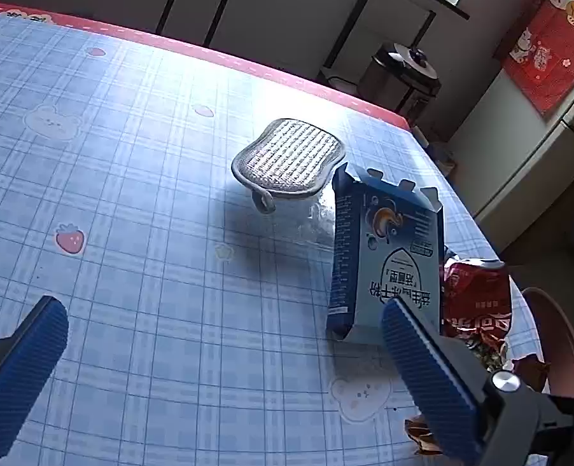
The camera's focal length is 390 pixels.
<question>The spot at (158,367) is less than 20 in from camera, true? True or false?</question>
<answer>True</answer>
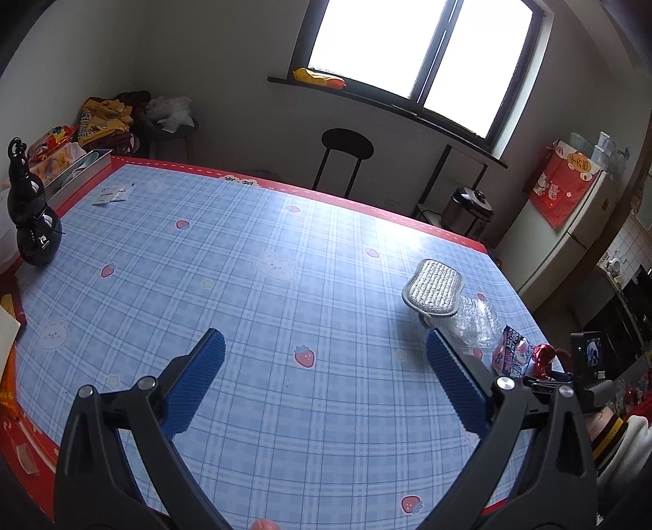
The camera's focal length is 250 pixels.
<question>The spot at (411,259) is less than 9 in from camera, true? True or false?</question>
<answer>False</answer>
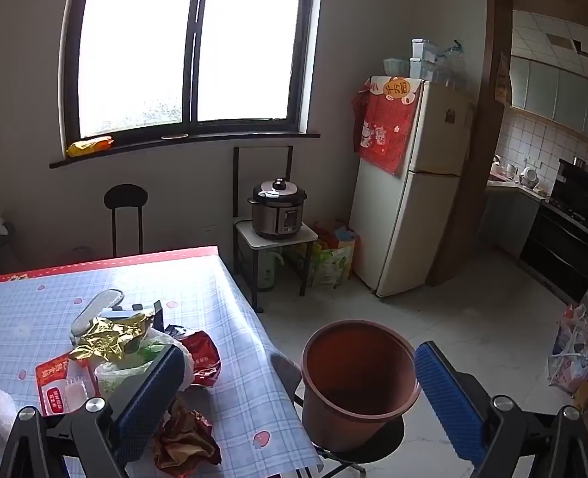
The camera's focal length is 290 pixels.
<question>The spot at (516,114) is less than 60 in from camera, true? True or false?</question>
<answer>False</answer>
